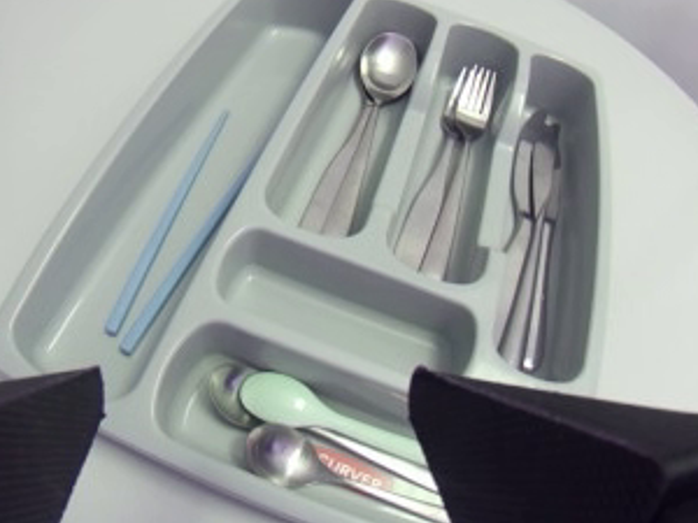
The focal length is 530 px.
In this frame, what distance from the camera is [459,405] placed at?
0.294 ft

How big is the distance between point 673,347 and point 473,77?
0.807ft

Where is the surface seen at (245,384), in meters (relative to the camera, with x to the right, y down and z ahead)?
(-0.047, 0.058, 0.238)

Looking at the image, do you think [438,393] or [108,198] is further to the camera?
[108,198]

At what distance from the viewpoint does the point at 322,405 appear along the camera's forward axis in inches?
9.54

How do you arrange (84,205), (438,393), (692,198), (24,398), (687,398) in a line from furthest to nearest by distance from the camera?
(692,198) > (687,398) > (84,205) > (438,393) > (24,398)

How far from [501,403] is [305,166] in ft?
0.886

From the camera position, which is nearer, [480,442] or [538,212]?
[480,442]

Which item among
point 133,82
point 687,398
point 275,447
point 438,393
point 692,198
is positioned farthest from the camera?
point 692,198

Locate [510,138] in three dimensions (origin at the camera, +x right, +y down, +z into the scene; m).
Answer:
(0.112, -0.082, 0.343)

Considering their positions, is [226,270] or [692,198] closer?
[226,270]

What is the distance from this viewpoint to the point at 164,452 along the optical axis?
20.0cm

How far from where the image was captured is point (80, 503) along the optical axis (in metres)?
0.207

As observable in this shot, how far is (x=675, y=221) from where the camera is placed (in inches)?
14.93

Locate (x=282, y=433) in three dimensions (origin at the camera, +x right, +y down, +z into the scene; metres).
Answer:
(-0.028, 0.078, 0.229)

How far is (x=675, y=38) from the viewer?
0.615m

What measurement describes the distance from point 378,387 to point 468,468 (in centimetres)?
14.6

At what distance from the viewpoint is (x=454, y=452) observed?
90mm

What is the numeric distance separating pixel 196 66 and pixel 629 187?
343 millimetres

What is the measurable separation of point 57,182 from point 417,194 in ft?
0.765

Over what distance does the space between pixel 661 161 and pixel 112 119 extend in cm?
46.1

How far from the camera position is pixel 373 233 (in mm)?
260

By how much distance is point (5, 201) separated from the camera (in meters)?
0.285
